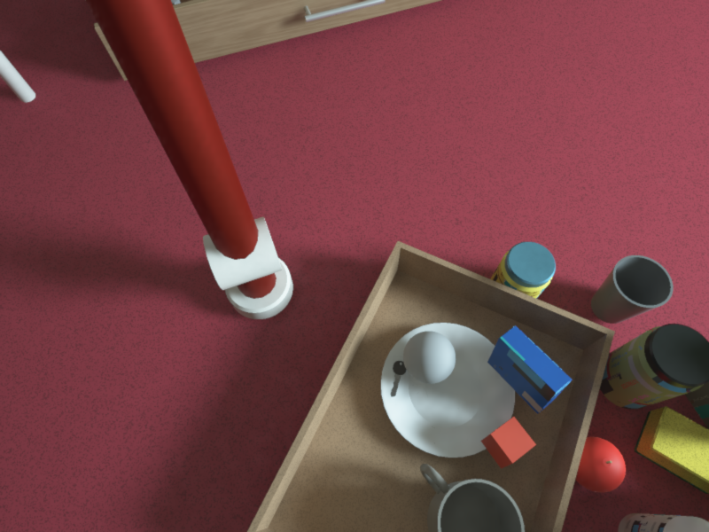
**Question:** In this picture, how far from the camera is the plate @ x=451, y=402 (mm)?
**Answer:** Close to 632 mm.

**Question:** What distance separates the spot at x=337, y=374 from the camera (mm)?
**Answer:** 593 mm, roughly.

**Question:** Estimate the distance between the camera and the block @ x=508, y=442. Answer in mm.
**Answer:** I'd estimate 553 mm.

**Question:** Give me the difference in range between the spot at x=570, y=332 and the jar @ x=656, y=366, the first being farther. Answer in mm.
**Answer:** Around 117 mm deeper.

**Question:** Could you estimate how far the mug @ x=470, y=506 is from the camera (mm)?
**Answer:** Roughly 577 mm from the viewpoint.

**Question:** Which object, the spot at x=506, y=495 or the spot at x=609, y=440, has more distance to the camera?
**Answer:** The spot at x=609, y=440 is farther.

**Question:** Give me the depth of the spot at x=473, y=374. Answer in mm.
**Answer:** About 647 mm from the camera.

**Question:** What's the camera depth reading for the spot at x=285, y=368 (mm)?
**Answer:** 662 mm or so.

